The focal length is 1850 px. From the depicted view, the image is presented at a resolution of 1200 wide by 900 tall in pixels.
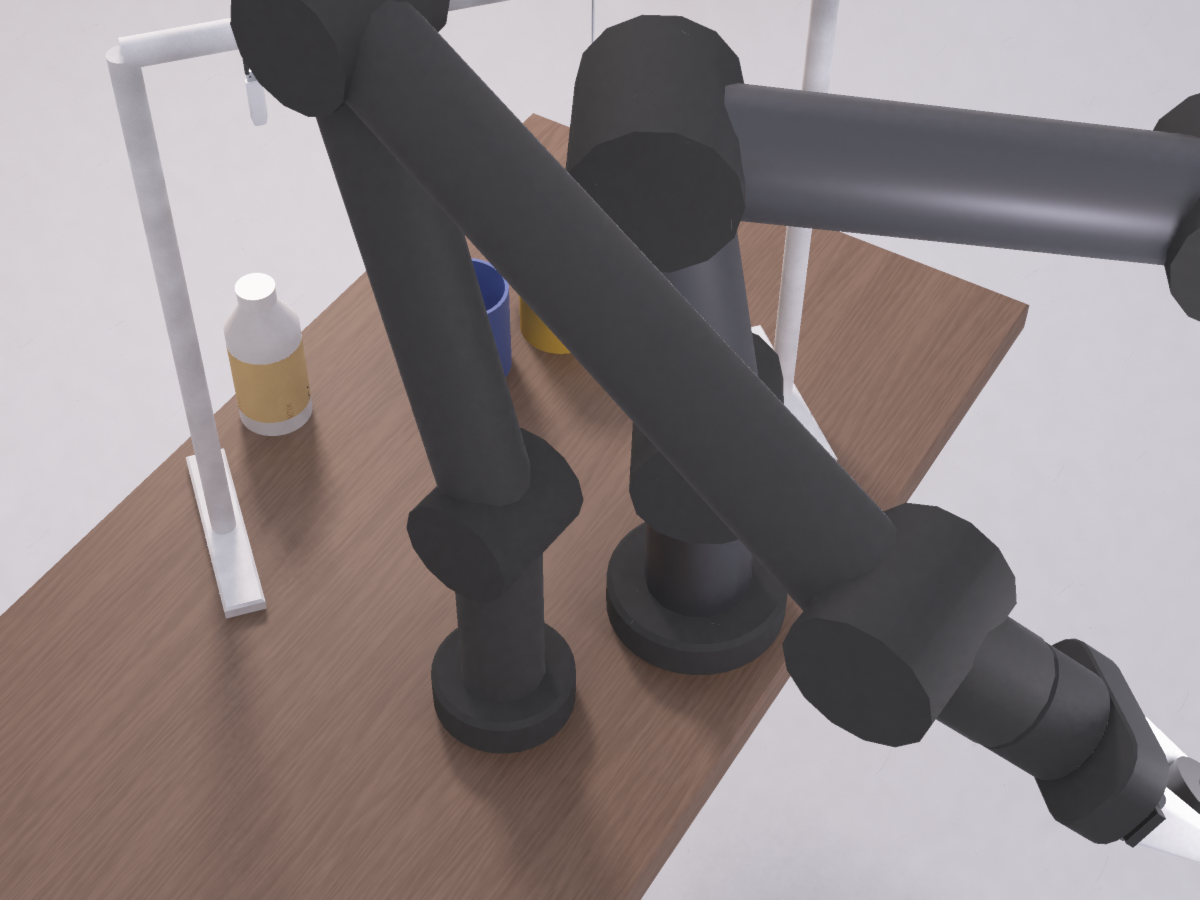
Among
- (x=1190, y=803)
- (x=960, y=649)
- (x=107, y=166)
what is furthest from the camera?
(x=107, y=166)

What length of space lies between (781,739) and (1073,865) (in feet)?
1.136

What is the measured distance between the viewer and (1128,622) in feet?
7.323

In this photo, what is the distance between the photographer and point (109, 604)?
1.349 m

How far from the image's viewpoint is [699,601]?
1.289 meters

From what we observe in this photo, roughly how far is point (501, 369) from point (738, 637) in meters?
0.313

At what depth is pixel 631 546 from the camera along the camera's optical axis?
134.5cm

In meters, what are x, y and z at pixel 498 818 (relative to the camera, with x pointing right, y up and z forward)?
(-0.068, -0.245, 1.230)

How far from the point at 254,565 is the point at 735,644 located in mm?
360

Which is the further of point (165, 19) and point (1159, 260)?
point (165, 19)

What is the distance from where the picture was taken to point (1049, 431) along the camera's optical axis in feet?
8.032

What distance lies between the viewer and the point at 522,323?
5.040ft

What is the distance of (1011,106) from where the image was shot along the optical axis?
9.623 feet

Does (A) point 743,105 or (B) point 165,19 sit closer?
(A) point 743,105

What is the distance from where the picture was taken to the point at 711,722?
1.283 m

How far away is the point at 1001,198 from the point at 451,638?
49.5cm

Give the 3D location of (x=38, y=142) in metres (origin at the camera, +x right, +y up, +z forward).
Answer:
(-0.867, 0.475, 2.850)
